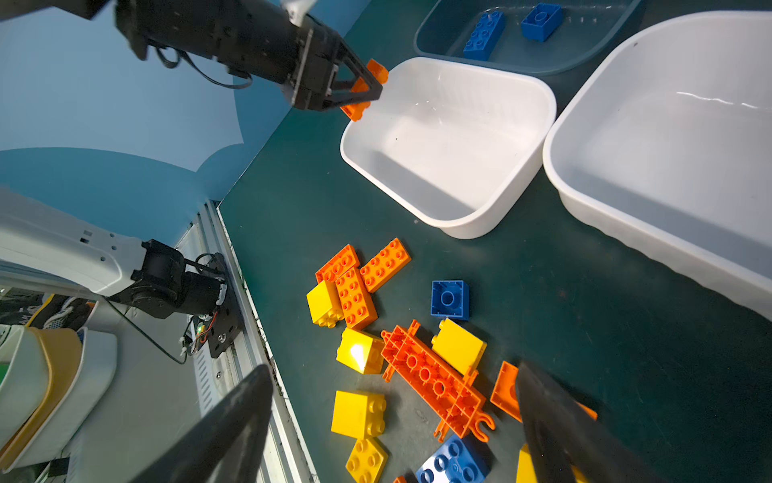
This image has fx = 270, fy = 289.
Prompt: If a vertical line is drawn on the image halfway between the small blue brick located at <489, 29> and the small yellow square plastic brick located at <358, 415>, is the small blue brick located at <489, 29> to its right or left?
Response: right

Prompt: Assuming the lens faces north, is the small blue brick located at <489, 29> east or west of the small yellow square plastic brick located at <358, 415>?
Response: east

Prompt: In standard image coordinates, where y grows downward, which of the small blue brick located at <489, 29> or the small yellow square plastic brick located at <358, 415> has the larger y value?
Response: the small yellow square plastic brick

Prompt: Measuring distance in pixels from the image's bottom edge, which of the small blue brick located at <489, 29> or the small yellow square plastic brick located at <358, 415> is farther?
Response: the small blue brick

